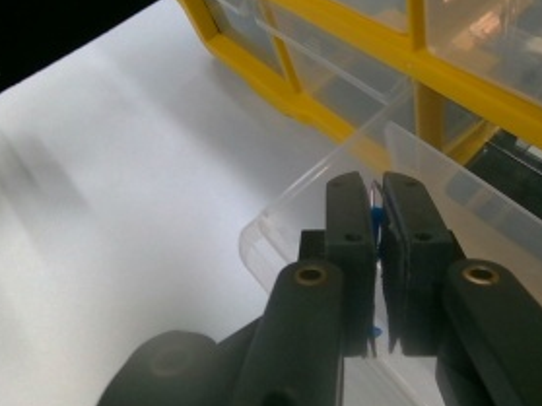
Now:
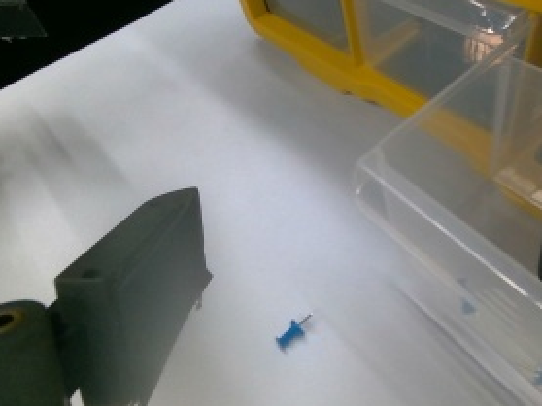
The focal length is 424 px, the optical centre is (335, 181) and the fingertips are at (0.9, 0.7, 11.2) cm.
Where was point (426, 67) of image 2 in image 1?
[350, 102]
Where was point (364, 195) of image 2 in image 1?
[246, 256]
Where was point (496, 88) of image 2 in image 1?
[386, 143]
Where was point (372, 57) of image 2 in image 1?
[308, 85]
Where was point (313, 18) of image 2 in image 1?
[256, 45]
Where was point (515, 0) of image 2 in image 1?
[398, 66]
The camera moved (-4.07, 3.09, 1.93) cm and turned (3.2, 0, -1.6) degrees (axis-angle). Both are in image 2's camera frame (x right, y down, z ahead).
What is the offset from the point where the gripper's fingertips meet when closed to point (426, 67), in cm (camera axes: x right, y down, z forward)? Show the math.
Same point in image 1: (350, 102)
Lens distortion: small
Without the rotation = (350, 102) rotated by (-3.2, 0, 1.6) degrees = (352, 127)
Disparity in x = 352 - 426 = -74 px
Pixels from centre = 352 - 335 = 17 px
Depth = (focal length * move right - pixels from centre * move ahead) / disparity = (424 * (-4.07) - 17 * 1.93) / (-74) = (-1725.68 - 32.81) / (-74) = -1758.49 / (-74) = 23.8 cm
Right of the camera = (x - centre x) * depth / focal length = (426 - 335) * 23.8 / 424 = 5.1 cm
Down from the camera = (y - centre y) * depth / focal length = (67 - 181) * 23.8 / 424 = -6.4 cm
Offset = (right, down, depth) - fingertips = (5.1, -6.4, 23.8) - (0.9, 0.7, 11.2) = (4.2, -7.1, 12.6) cm
Between the fingers? no
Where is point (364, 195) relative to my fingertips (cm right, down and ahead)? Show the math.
Same point in image 1: (246, 256)
Lens distortion: small
Without the rotation = (246, 256) rotated by (-3.2, 0, 1.6) degrees = (243, 278)
Disparity in x = 243 - 364 = -121 px
Pixels from centre = 243 - 335 = -92 px
Depth = (focal length * move right - pixels from centre * move ahead) / disparity = (424 * (-4.07) - (-92) * 1.93) / (-121) = (-1725.68 - (-177.56)) / (-121) = -1548.12 / (-121) = 12.8 cm
Right of the camera = (x - centre x) * depth / focal length = (364 - 335) * 12.8 / 424 = 0.9 cm
Down from the camera = (y - centre y) * depth / focal length = (195 - 181) * 12.8 / 424 = 0.4 cm
Offset = (right, down, depth) - fingertips = (0.9, 0.4, 12.8) - (0.9, 0.7, 11.2) = (0.0, -0.3, 1.6) cm
Between the fingers? no
